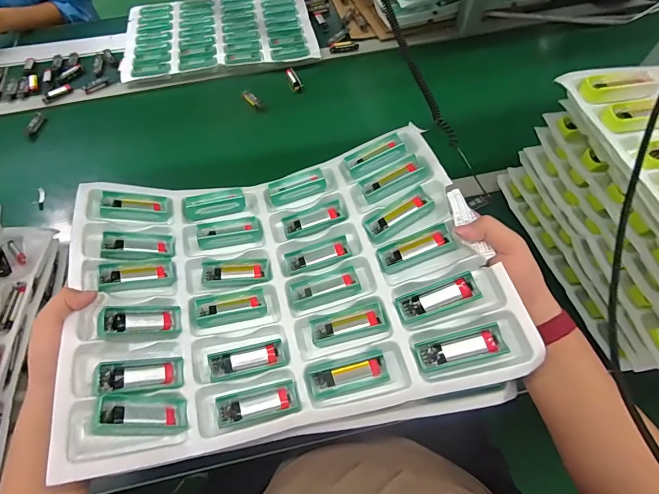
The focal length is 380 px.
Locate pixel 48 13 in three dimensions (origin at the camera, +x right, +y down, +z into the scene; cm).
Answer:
(-78.1, -64.8, 91.2)

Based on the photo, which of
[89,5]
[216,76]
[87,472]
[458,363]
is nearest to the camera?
[87,472]

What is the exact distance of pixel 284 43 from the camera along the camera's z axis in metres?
0.870

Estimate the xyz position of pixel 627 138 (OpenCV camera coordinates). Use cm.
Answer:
(30.3, -11.4, 42.2)

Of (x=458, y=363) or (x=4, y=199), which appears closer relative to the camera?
(x=458, y=363)

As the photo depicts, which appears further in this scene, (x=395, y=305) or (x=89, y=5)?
(x=89, y=5)

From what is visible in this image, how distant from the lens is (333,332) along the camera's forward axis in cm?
42.2

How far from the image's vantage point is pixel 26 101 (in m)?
0.760

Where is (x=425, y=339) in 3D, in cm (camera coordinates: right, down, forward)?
(9.2, 9.0, 40.0)

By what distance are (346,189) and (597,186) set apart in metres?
0.314

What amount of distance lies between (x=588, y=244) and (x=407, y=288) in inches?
11.16

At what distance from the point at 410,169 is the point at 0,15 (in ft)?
3.653

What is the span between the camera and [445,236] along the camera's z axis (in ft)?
1.411

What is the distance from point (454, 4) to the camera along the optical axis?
90.5cm

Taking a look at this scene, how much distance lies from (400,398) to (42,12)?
1275mm

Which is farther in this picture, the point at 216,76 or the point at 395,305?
the point at 216,76

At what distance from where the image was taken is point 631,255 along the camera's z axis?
1.587 feet

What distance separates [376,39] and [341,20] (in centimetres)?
12.0

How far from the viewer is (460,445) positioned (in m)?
0.695

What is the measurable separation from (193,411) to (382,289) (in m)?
0.229

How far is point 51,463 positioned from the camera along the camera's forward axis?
285mm

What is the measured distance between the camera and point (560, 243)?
588 mm

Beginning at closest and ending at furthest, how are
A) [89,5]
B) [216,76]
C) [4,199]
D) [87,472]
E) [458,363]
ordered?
[87,472] < [458,363] < [4,199] < [216,76] < [89,5]
